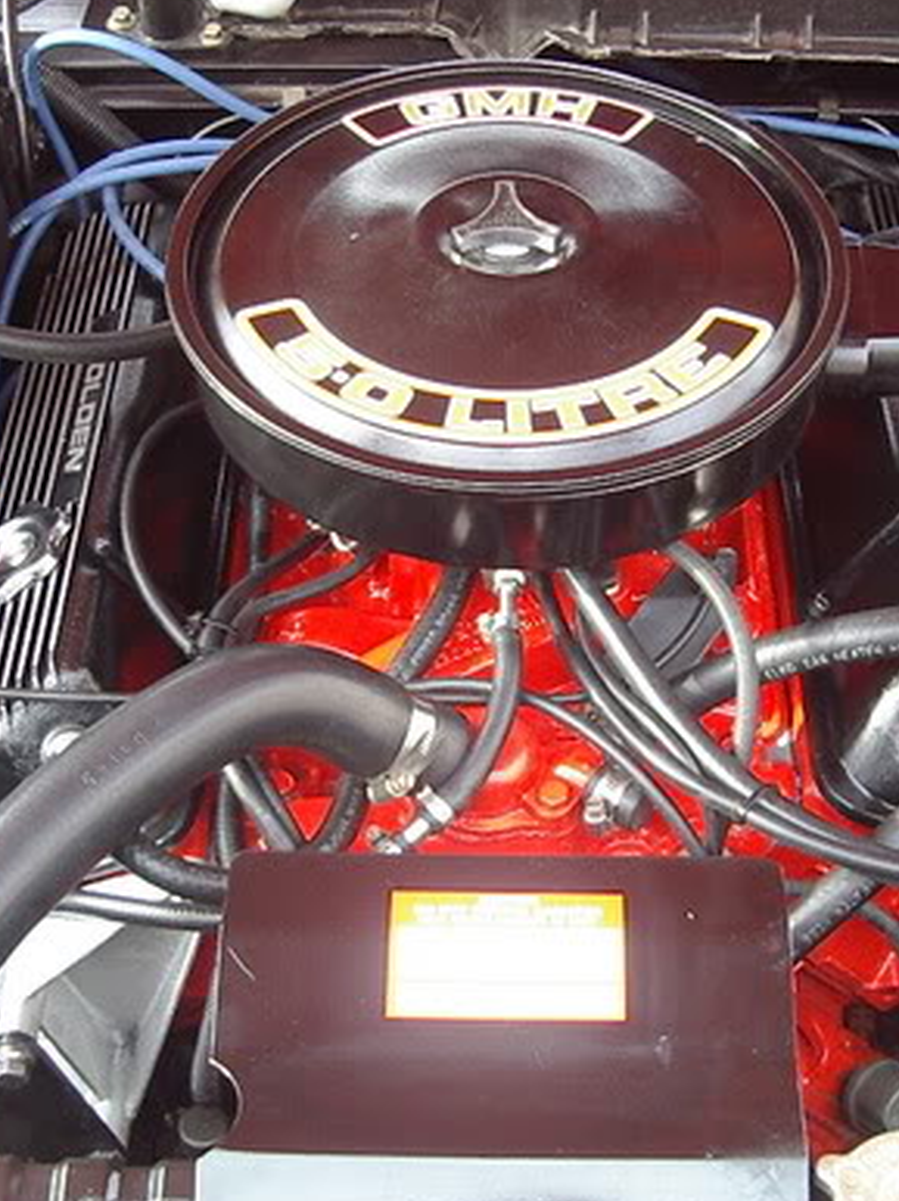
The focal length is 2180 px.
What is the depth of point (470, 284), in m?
1.11
